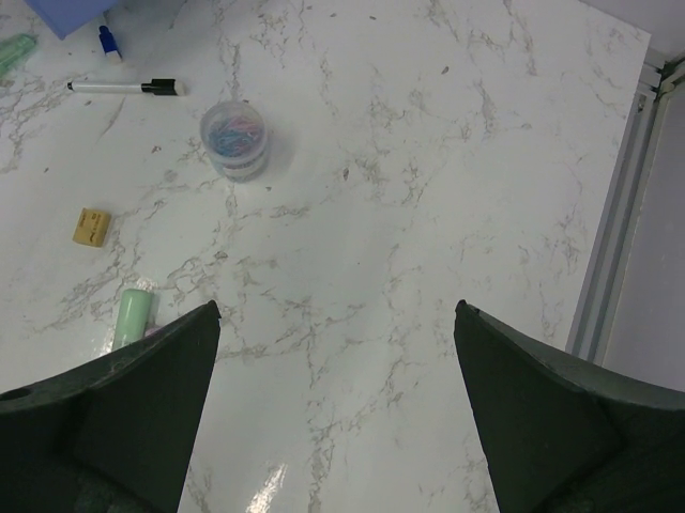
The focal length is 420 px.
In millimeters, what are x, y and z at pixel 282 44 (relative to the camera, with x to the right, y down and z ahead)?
(-64, -235, 458)

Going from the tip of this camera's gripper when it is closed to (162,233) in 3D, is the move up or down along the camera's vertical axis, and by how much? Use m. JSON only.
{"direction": "up", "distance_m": 0.044}

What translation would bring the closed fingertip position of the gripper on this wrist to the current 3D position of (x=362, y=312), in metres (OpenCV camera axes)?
(0.023, 0.033, 0.259)

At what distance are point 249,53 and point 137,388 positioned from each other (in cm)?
44.1

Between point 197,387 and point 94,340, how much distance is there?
0.30 metres

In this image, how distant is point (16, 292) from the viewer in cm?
37.5

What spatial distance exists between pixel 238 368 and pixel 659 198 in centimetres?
51.5

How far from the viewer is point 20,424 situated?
0.193 feet

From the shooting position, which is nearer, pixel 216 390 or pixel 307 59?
pixel 216 390

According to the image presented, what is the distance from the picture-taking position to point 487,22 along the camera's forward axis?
0.50 m

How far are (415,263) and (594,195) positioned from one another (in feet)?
0.74

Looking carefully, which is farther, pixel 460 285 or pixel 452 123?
pixel 452 123

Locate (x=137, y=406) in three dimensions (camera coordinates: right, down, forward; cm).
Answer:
(-4.5, 3.3, 9.1)

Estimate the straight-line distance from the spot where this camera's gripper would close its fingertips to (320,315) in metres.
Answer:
0.26

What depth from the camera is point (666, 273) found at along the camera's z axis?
1.441ft

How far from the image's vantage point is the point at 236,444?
371mm

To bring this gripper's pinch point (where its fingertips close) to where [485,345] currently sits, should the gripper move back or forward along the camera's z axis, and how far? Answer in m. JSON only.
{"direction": "back", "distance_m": 0.031}

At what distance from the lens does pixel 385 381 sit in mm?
397

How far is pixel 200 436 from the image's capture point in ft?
1.21

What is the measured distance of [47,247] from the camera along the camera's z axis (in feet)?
1.27

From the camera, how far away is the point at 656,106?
53.4 centimetres

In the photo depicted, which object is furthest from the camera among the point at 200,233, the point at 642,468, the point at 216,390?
the point at 200,233

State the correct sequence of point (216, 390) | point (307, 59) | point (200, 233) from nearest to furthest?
point (216, 390) → point (200, 233) → point (307, 59)

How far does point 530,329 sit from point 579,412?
0.39 metres

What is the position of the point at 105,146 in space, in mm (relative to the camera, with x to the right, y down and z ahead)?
(-233, -110, 411)

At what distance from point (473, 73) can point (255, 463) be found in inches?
18.50

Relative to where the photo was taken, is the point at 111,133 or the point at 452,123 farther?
the point at 452,123
